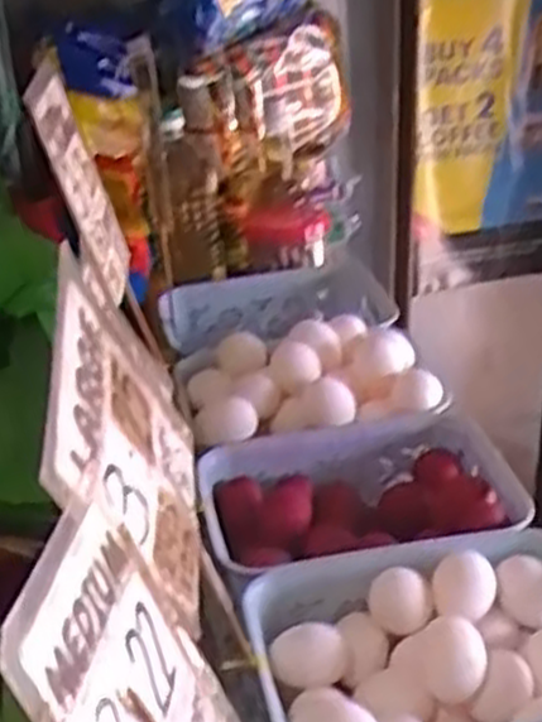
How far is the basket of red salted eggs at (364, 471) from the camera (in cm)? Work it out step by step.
Opposite edges: (203, 514), (507, 462)
Physical size ~ 25.4 cm
Size in the image = sqrt((507 - 203)**2 + (514 - 462)**2) = 308 px
Focal length ~ 1000 px
Distance = focal length * physical size / size in the image = 1000 * 25.4 / 308 = 82.5 cm
